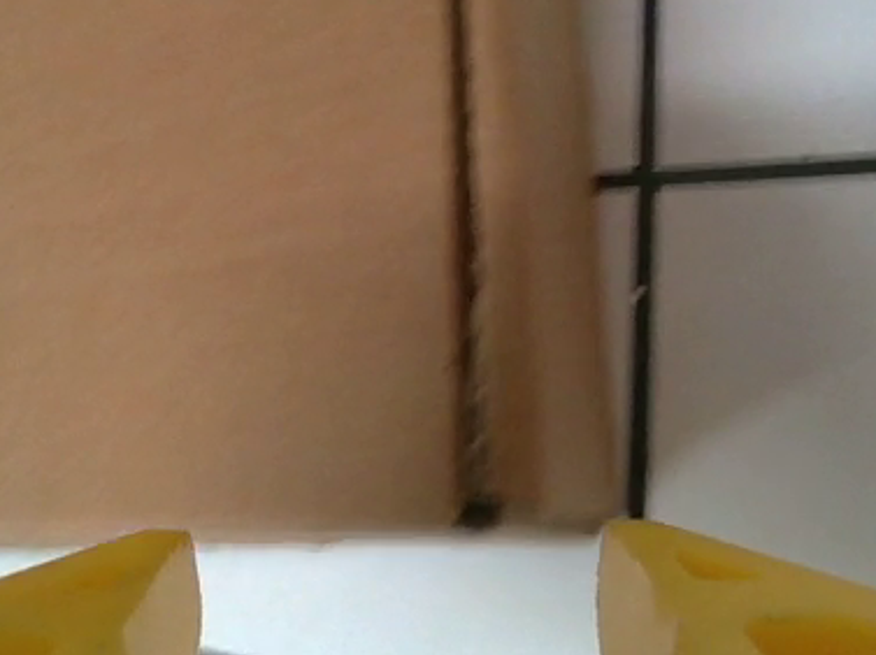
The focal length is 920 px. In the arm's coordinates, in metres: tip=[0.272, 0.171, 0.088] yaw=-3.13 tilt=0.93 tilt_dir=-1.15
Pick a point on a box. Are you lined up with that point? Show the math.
Box: at (101, 184)
Spot straight below the gripper: (608, 576)
Offset right in the image ≈ -0.070 m
Offset up in the image ≈ 0.068 m
Image right, in the arm's axes = (cos(yaw), sin(yaw)) = (cos(-3.13), sin(-3.13)) = (-1.000, -0.012)
Image up, in the arm's axes = (-sin(yaw), cos(yaw)) = (0.012, -1.000)
Move = offset right × image right + offset up × image up = -0.070 × (-1.000, -0.012) + 0.068 × (0.012, -1.000) = (0.071, -0.067) m
New position = tip + move = (0.272, 0.171) + (0.071, -0.067) = (0.343, 0.104) m
Length of the move = √(0.071² + (-0.067)²) = 0.098 m
Lined up (within 0.02 m)? 0.098 ≥ 0.02, so no
